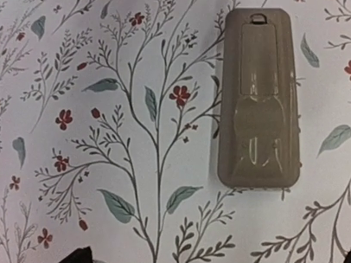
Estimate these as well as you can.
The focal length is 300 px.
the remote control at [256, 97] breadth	4.7 cm
